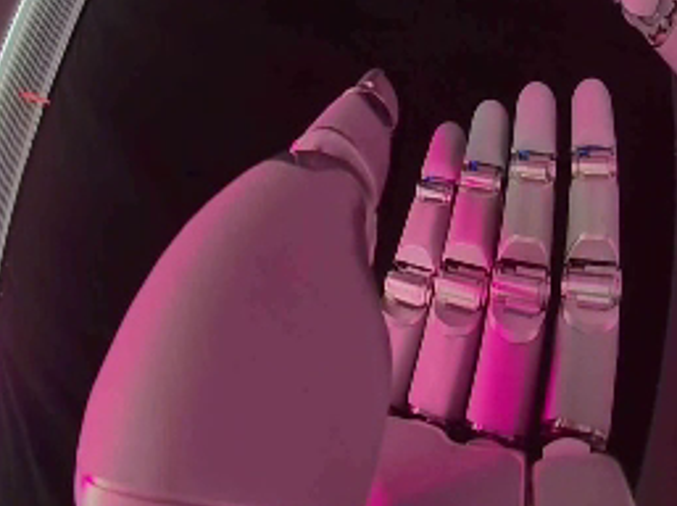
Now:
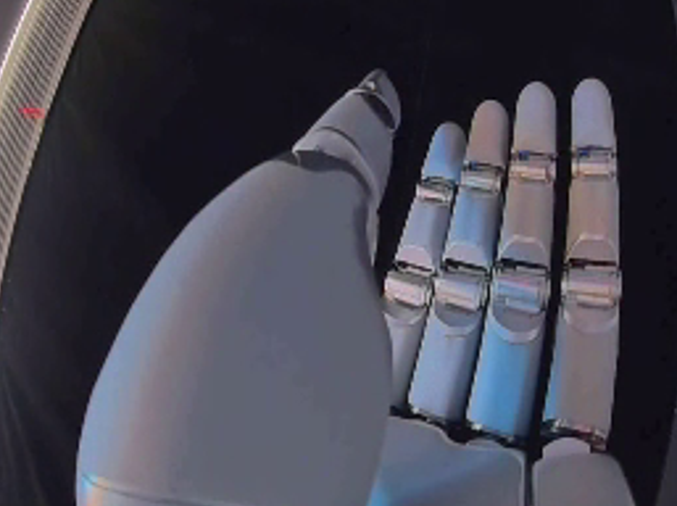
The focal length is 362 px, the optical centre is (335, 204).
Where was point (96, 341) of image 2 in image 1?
[95, 324]
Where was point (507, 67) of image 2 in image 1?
[503, 63]
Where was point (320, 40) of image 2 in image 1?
[319, 30]
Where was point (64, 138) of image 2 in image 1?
[63, 123]
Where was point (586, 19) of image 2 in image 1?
[582, 16]
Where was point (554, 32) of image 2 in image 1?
[550, 28]
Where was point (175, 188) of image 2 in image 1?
[174, 174]
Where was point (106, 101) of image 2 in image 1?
[106, 87]
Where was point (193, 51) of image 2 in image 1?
[193, 38]
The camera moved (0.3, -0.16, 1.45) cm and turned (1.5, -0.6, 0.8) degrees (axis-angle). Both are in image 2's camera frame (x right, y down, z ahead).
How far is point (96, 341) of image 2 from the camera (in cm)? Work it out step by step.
In image 1: (95, 324)
Lens distortion: too large to triangulate
Depth: about 80.2 cm
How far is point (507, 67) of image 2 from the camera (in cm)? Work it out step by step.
In image 1: (503, 63)
Lens distortion: too large to triangulate
Depth: about 61.8 cm
